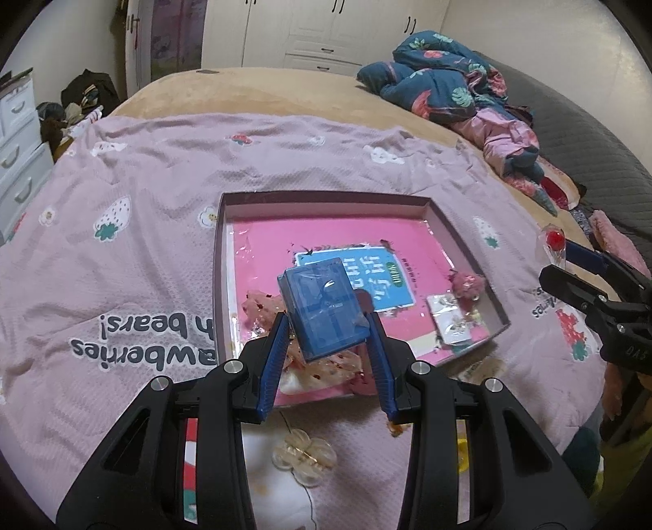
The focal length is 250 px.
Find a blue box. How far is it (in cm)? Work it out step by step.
Position in the image: (324, 306)
Opposite edges: (306, 265), (341, 351)
Size in the image = sqrt((341 - 306)^2 + (351 - 265)^2) = 93 px
Physical size ≈ 4.2 cm
Depth = focal length * physical size / size in the image = 250 * 4.2 / 93 = 11.3 cm
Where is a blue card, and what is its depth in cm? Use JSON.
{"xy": [383, 277], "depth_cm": 28.1}
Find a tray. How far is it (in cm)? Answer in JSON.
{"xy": [220, 261], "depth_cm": 22.5}
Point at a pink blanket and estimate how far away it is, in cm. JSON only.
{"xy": [122, 285], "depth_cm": 19.1}
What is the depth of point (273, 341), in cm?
9.3
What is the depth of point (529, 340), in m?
0.259
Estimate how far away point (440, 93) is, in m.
0.849
